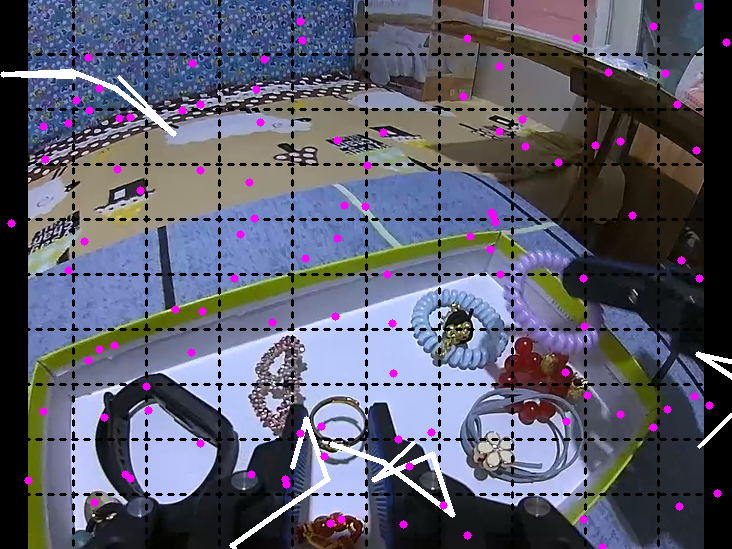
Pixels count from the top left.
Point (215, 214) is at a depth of 10.2 inches.
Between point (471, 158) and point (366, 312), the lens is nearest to point (366, 312).
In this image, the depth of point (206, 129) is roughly 28.4 inches.
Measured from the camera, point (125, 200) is 17.1 inches away.
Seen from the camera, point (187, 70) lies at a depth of 36.3 inches.
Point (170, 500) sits 3.9 inches from the camera.
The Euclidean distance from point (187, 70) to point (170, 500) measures 49.7 inches.
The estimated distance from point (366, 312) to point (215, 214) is 6.2 inches.
